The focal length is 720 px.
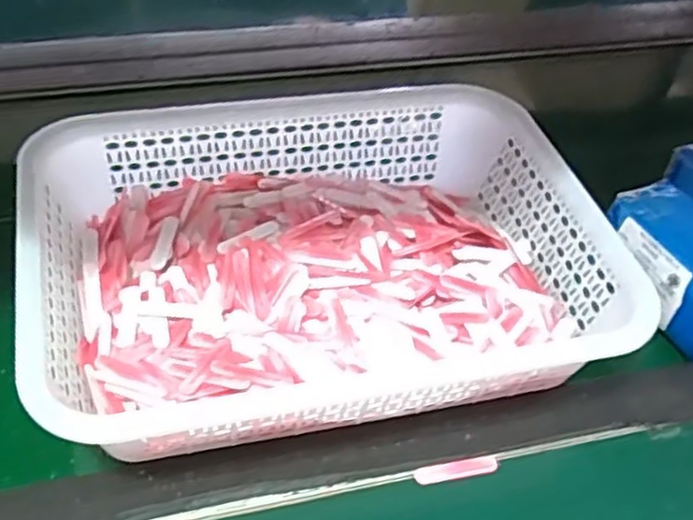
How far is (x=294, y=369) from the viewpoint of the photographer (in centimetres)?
43.9

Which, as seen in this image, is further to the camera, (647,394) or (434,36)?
(434,36)

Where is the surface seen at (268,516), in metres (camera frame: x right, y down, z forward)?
(-0.043, 0.143, 0.386)

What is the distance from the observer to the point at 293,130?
1.809ft

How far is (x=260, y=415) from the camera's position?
1.286ft

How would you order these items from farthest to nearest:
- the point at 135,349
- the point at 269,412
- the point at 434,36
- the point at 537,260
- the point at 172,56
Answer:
1. the point at 434,36
2. the point at 172,56
3. the point at 537,260
4. the point at 135,349
5. the point at 269,412

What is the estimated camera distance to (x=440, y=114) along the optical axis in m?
0.58

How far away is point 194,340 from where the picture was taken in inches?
17.81

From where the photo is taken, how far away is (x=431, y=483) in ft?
1.35

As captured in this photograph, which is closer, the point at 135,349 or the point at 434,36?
the point at 135,349

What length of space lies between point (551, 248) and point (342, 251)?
0.14 meters

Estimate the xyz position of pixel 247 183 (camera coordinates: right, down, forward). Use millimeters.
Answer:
(-74, -55, 545)

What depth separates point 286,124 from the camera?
1.801 feet

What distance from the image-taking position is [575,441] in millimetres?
442

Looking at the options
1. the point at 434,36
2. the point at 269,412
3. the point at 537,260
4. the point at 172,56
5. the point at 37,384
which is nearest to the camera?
the point at 37,384

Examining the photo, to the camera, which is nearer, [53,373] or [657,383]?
[53,373]

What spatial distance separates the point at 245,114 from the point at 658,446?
36.1cm

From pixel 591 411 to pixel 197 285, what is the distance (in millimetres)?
271

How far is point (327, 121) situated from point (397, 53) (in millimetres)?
267

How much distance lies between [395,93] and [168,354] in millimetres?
265

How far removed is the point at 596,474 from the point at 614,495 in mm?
16

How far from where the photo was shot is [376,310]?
0.47 m

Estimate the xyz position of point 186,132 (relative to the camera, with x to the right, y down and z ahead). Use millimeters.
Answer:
(-116, -90, 531)
